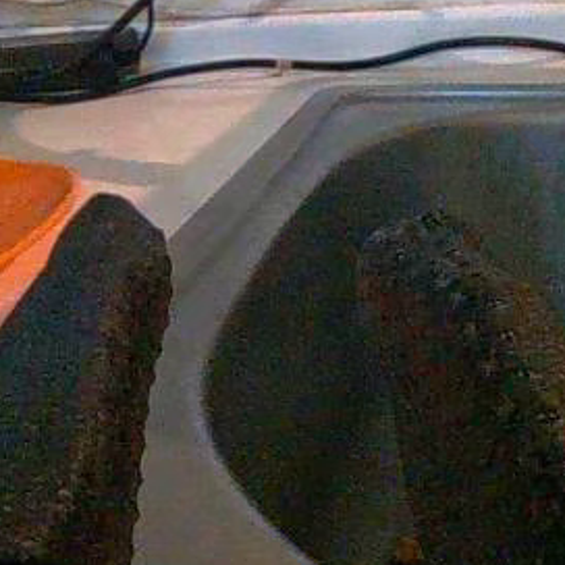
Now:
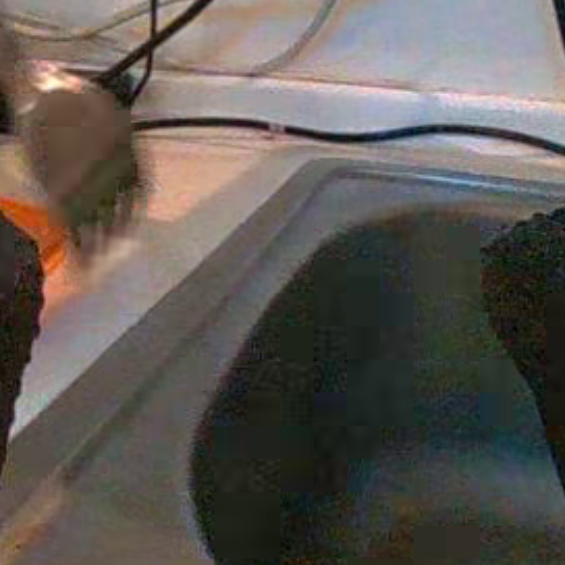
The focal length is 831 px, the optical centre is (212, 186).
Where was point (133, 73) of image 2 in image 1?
[137, 28]
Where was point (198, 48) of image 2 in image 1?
out of view
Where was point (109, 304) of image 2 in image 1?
hidden
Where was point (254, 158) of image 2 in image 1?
[262, 96]
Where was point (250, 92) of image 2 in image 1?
[254, 32]
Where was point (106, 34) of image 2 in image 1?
out of view
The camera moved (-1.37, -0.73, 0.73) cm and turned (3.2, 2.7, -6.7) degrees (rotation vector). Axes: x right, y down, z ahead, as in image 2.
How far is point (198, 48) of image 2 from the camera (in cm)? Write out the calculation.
Match in image 1: out of view, so can't triangulate
Estimated depth ≈ 57.9 cm
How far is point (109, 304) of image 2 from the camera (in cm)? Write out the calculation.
Match in image 1: hidden, so can't triangulate
Estimated depth ≈ 30.6 cm
